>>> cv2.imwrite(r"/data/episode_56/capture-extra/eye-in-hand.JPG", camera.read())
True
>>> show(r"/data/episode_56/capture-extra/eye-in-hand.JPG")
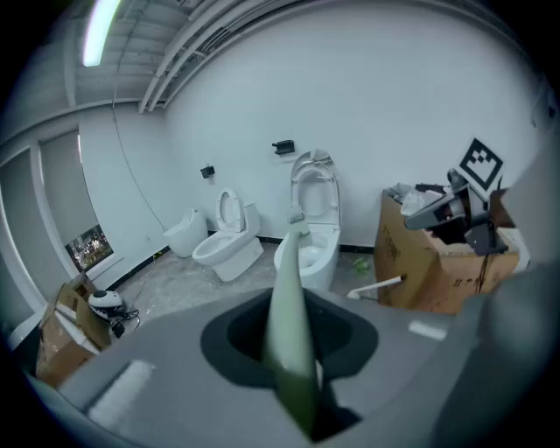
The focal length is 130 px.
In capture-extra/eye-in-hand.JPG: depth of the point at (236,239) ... 45 inches
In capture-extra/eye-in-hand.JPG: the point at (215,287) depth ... 45 inches
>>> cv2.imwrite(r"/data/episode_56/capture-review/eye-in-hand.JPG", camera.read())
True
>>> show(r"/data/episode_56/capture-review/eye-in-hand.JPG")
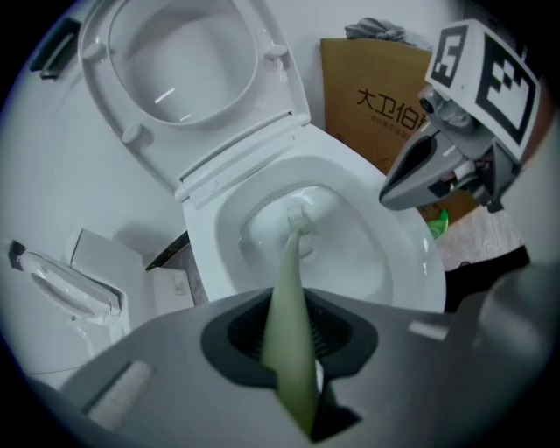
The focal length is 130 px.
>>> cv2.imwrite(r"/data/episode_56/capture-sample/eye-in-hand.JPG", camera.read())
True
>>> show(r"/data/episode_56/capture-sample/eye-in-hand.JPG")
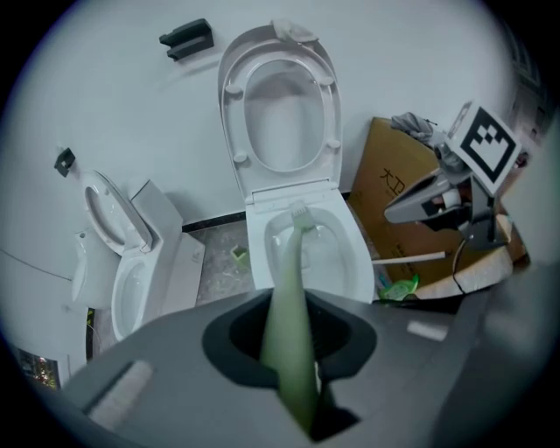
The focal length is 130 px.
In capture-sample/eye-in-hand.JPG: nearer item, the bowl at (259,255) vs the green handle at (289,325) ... the green handle
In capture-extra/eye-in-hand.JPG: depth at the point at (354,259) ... 46 inches
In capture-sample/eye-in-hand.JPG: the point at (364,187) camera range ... 31 inches
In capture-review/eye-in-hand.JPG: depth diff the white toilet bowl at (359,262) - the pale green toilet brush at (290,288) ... 7 inches
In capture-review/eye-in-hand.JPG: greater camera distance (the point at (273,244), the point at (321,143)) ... the point at (273,244)
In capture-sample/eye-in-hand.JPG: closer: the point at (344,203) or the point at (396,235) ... the point at (344,203)
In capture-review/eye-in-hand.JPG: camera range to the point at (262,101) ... 8 inches
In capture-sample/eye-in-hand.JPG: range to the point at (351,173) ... 33 inches
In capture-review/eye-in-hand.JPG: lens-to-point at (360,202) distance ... 9 inches
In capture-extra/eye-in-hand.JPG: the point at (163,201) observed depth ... 72 inches
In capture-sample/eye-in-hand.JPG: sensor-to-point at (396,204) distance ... 6 inches
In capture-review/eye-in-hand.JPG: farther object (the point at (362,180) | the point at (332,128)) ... the point at (332,128)
